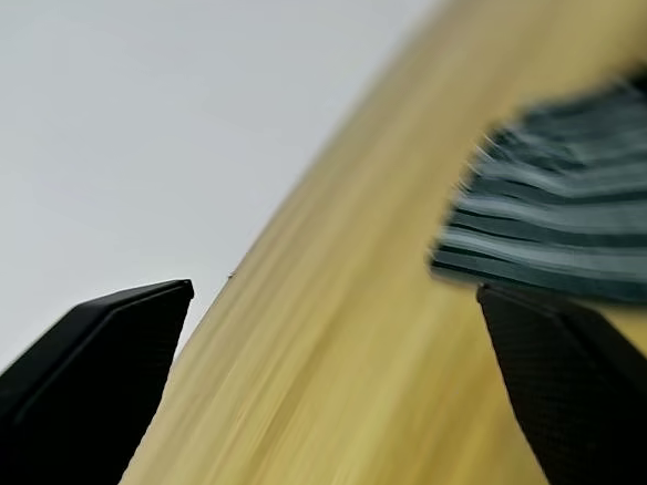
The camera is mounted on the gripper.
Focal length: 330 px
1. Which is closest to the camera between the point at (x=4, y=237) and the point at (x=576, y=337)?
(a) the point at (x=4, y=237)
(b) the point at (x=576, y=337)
(b) the point at (x=576, y=337)
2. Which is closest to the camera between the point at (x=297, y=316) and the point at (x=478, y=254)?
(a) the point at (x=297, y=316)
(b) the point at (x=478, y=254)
(b) the point at (x=478, y=254)
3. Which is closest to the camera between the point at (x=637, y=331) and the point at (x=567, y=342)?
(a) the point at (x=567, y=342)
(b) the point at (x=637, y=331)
(a) the point at (x=567, y=342)
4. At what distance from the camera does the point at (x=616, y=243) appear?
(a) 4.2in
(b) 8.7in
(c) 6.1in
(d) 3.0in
(b) 8.7in
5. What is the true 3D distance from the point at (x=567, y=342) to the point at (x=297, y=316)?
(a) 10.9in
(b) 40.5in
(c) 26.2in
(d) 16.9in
(d) 16.9in
